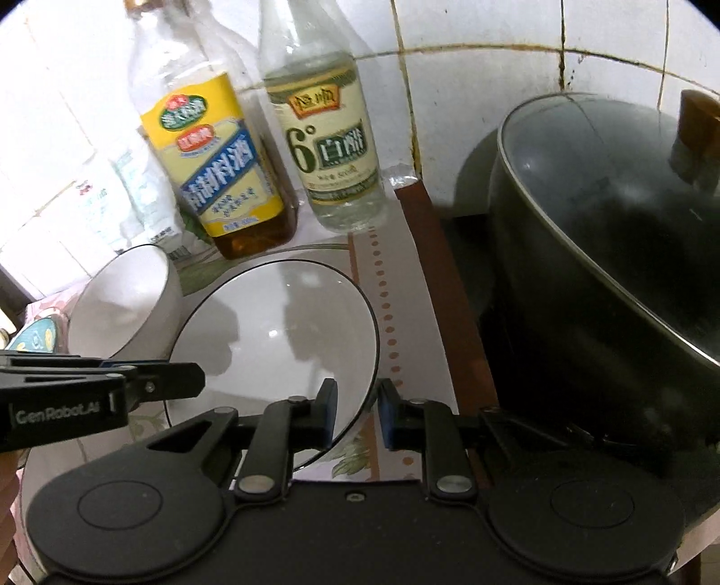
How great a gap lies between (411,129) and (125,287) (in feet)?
0.961

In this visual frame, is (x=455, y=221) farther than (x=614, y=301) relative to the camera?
Yes

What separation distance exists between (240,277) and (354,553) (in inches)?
6.24

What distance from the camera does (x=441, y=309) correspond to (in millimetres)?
218

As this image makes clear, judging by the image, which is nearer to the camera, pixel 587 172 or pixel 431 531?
pixel 431 531

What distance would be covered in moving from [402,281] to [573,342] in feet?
0.431

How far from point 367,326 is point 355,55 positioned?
0.210 m

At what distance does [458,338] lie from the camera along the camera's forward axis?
20.5 cm

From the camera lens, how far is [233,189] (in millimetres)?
233

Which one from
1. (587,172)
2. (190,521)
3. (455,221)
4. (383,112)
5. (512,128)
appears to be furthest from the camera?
(455,221)

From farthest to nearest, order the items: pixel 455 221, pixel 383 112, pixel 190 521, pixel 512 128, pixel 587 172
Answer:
1. pixel 455 221
2. pixel 383 112
3. pixel 587 172
4. pixel 512 128
5. pixel 190 521

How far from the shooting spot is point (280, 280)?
0.179 metres

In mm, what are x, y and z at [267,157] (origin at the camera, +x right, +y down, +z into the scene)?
(-65, -118, 231)

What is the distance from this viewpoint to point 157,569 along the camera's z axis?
32 millimetres

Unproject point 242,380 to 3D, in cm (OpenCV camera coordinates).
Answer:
(-6.3, 3.9, 18.3)

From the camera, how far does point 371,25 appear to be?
0.180m

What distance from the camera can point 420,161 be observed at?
28.7 cm

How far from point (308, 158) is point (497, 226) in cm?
13.7

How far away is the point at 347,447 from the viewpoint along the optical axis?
0.603 feet

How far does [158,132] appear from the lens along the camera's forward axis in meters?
0.183

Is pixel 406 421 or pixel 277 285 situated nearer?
pixel 406 421

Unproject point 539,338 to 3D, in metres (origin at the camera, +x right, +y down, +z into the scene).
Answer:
(0.100, 0.014, 0.160)

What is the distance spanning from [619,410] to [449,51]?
0.885 ft
